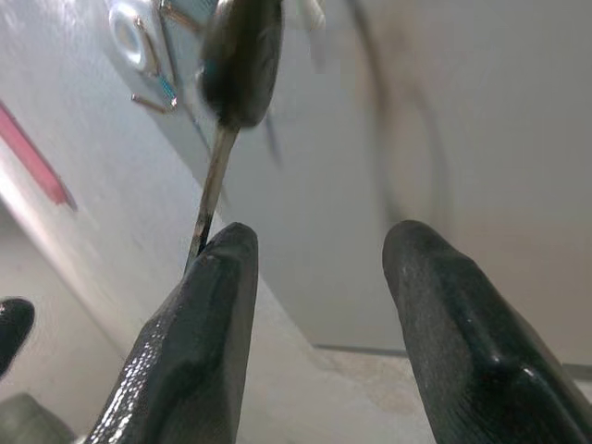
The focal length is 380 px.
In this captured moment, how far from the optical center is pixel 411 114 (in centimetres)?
10.2

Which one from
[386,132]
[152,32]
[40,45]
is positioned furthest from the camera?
[40,45]

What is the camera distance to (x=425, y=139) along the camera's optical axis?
103 millimetres

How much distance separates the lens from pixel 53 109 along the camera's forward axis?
39.6 cm

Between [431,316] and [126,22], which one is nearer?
[431,316]

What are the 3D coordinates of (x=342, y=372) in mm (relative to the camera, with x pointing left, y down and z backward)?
(-29, 94, -226)

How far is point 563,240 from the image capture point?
0.291 feet

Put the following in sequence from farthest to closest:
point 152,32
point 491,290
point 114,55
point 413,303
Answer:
1. point 114,55
2. point 152,32
3. point 413,303
4. point 491,290

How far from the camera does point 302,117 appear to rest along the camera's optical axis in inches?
5.07

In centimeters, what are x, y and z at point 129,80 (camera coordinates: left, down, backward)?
(9.8, -8.0, -22.3)

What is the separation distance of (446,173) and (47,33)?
1.086 ft

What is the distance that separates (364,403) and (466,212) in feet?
0.551

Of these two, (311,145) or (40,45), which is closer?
(311,145)

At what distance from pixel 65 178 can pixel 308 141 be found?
541 millimetres

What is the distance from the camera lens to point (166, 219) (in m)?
0.308

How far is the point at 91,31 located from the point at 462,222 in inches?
9.51

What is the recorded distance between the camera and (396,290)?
0.099 m

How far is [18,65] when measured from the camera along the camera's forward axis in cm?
40.6

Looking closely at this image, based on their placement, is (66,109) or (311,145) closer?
(311,145)

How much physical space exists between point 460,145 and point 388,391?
5.87 inches

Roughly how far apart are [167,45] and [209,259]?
135 millimetres

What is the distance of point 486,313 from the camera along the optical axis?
2.38 inches

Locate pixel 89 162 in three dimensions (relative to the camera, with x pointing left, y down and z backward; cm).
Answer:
(21.8, -5.8, -39.7)
